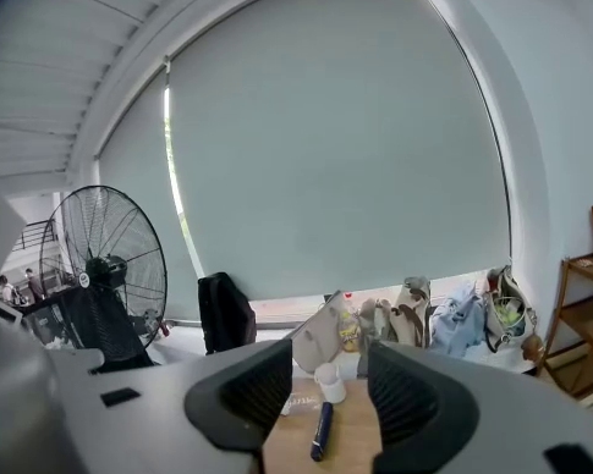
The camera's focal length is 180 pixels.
> Is pixel 471,167 more in the foreground than the spot located at 328,380?
no
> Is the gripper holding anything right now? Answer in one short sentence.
No, its fingers are open with nothing held between them.
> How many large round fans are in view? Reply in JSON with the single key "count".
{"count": 1}
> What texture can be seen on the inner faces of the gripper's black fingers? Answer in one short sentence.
They are lined with rows of fine ridges.
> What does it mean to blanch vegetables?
Boil them briefly, then cool them in ice water
